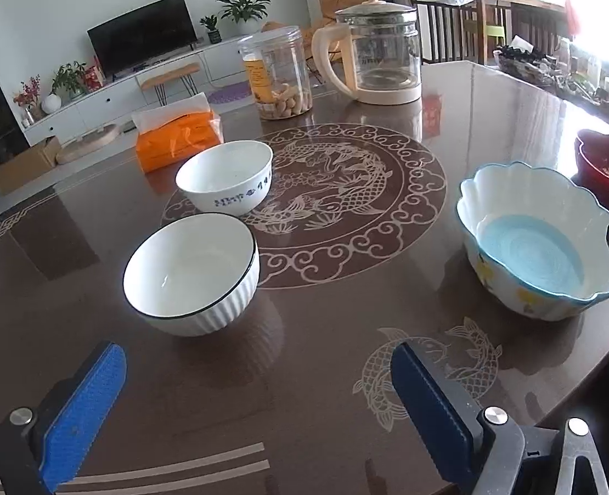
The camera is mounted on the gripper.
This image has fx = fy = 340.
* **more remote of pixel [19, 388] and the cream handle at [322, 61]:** cream handle at [322, 61]
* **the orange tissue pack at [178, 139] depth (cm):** 50.4
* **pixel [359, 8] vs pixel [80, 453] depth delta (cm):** 41.3
